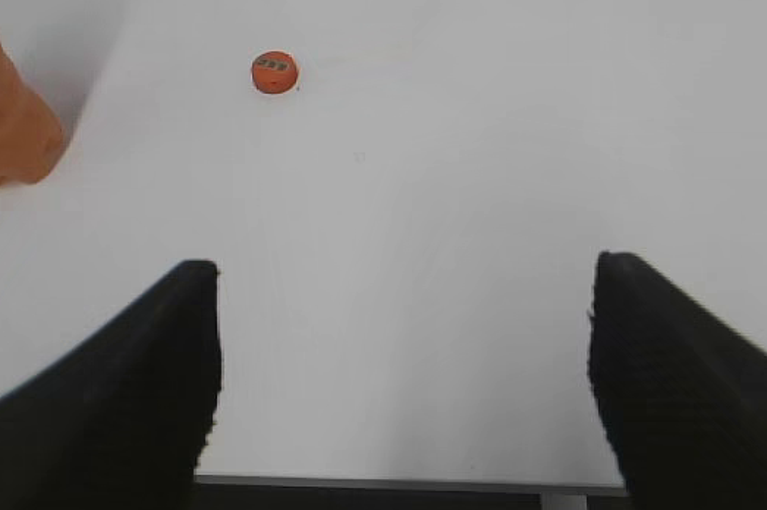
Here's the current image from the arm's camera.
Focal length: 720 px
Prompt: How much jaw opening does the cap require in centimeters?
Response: 3.1

